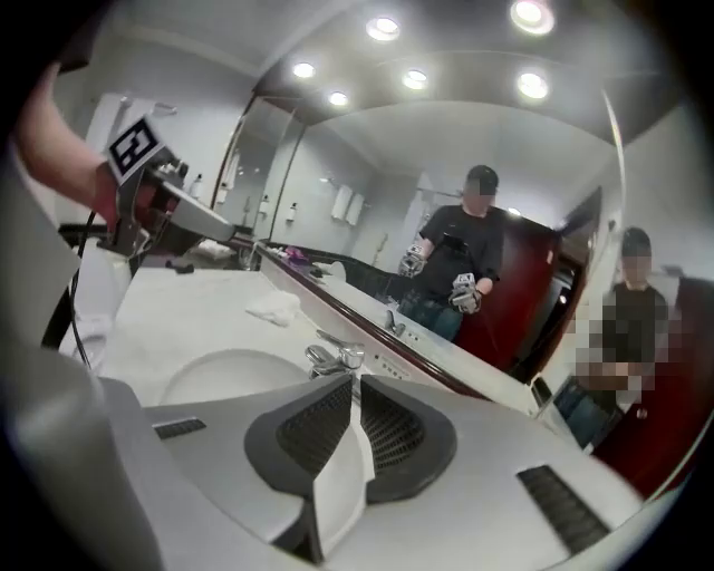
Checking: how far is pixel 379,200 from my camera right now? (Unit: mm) 1936mm
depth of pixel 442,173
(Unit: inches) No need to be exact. 58in
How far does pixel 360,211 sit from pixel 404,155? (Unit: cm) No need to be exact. 81cm
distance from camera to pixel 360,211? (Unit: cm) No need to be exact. 196cm
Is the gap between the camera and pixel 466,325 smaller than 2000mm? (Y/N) Y
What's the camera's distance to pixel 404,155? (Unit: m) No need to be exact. 1.45m
